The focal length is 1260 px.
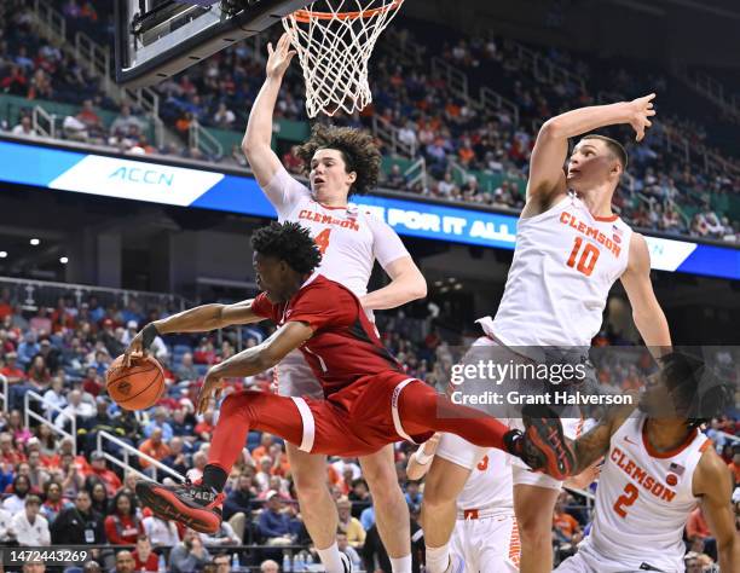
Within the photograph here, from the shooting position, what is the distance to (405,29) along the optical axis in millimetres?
28656

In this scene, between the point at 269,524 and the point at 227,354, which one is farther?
the point at 227,354

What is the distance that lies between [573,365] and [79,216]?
18494 millimetres

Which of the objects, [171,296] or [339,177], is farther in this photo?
[171,296]

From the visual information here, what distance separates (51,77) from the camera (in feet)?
67.7

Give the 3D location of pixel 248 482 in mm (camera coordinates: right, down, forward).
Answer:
(-1258, 2034, 13039)

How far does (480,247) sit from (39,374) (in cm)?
956

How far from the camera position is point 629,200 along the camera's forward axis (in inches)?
977

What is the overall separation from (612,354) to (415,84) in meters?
7.54

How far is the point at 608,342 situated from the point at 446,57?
7690mm

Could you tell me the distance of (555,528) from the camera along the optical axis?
13.6 m

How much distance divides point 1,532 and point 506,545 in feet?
16.8

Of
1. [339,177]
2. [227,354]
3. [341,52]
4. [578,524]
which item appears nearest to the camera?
[339,177]

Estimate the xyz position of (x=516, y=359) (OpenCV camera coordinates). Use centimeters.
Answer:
(67, 34, 577)

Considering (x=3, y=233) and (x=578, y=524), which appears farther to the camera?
(x=3, y=233)

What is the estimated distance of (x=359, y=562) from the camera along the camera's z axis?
40.2 feet

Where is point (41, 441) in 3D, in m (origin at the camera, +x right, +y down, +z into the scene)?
(-3.48, 1.65, 13.35)

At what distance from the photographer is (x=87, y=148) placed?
718 inches

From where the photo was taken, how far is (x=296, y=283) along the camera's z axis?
5941 mm

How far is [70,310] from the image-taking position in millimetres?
18250

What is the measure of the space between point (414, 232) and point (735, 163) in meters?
11.7

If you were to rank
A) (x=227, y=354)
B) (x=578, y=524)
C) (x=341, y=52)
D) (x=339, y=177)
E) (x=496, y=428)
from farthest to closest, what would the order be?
(x=227, y=354) > (x=578, y=524) > (x=341, y=52) > (x=339, y=177) > (x=496, y=428)

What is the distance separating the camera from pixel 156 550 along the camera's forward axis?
11.4 meters
